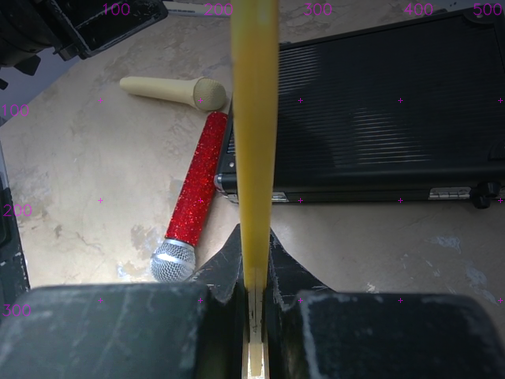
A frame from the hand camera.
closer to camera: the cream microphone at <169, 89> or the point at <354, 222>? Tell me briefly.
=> Should be the point at <354, 222>.
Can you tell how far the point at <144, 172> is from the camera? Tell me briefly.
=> It's roughly 47.4 centimetres from the lens.
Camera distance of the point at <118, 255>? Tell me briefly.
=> About 42.4 centimetres from the camera.
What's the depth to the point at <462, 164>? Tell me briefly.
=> Around 25.8 centimetres.
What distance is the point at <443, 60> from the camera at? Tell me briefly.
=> Somewhere near 30.7 centimetres.
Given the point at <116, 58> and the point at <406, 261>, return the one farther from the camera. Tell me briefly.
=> I think the point at <116, 58>.
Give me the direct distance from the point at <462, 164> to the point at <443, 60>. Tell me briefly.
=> ~12.0 centimetres
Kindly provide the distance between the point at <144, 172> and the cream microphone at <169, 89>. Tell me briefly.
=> It comes to 13.5 centimetres.
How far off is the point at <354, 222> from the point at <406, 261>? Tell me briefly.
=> My estimate is 6.2 centimetres.
